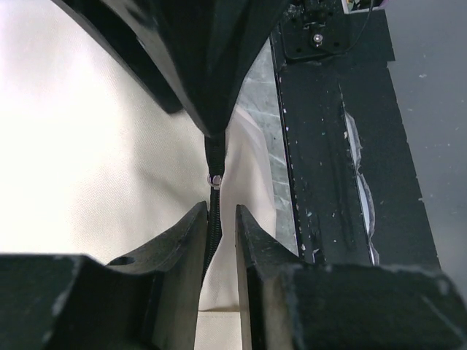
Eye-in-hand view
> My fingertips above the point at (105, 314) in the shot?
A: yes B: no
A
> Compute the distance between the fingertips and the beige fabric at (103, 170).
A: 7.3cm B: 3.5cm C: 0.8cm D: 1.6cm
A
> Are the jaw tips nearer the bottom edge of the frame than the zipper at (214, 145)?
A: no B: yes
B
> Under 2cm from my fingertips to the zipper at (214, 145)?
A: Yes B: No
B
